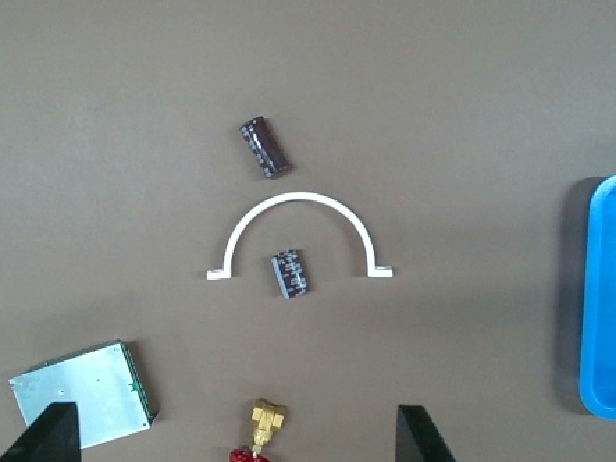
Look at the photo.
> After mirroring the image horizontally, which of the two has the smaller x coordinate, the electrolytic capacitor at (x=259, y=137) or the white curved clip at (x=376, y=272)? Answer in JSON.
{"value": "the white curved clip"}
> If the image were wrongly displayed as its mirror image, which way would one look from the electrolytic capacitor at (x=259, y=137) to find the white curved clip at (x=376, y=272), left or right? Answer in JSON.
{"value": "left"}
